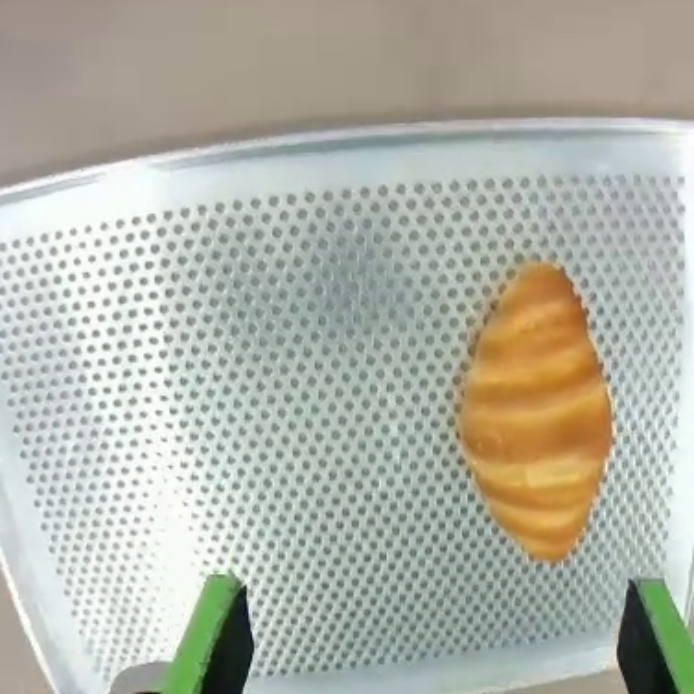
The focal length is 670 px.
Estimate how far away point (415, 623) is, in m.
0.36
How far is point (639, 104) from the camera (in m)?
0.29
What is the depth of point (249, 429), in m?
0.31
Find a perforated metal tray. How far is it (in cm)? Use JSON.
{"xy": [207, 348], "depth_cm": 29.8}
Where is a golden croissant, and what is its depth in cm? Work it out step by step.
Pixel: (534, 409)
Edges: (459, 412), (610, 412)
Size in pixels = 610 - 459 = 151 px
Actual size ≈ 6.8 cm
Depth = focal length · actual size / size in pixels = 670 · 6.8 / 151 = 30.2 cm
